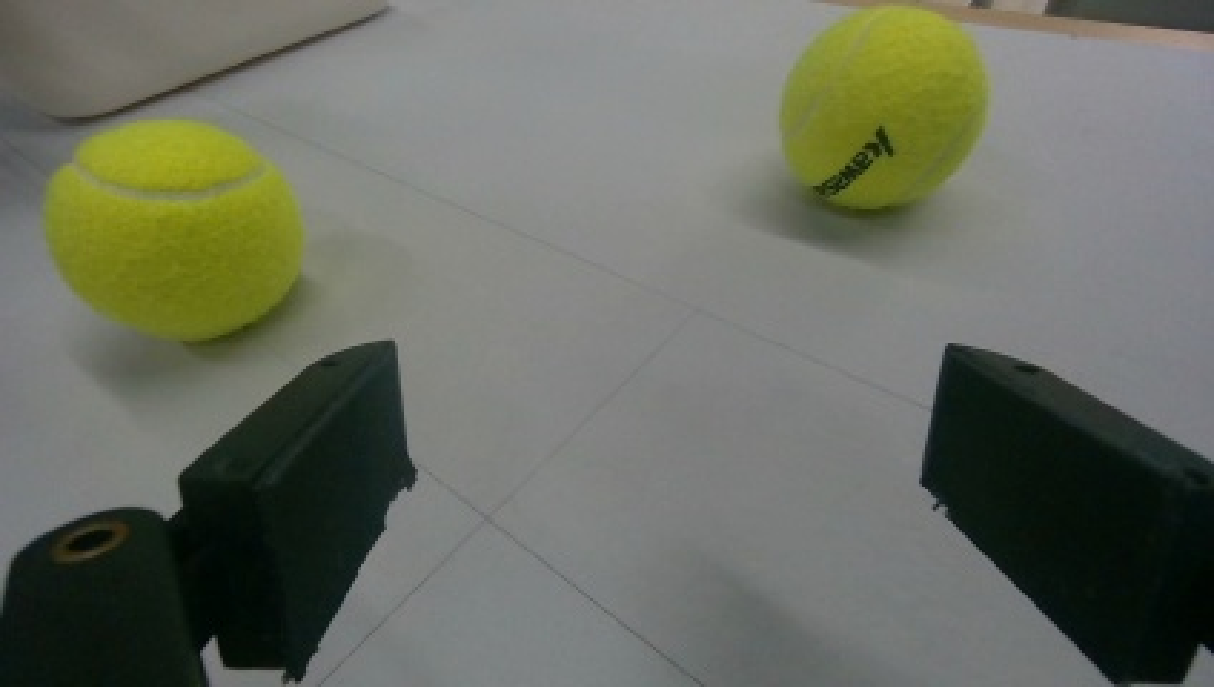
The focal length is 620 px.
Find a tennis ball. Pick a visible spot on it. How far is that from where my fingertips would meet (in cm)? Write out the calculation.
Where the fingertips would meet: pixel (655, 379), depth ≈ 11.2 cm
Tennis ball: pixel (170, 213), depth ≈ 16.6 cm
Ahead = object depth - fingertip depth = 16.6 - 11.2 = 5.4 cm
Right of the fingertips ≈ -12.6 cm
Down from the fingertips ≈ -4.1 cm
Straight-line distance = √(ahead² + right² + down²) = √(5.4² + (-12.6)² + (-4.1)²) = 14.3 cm
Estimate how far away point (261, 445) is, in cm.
6.6
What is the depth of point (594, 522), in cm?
14.8
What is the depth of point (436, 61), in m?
0.38
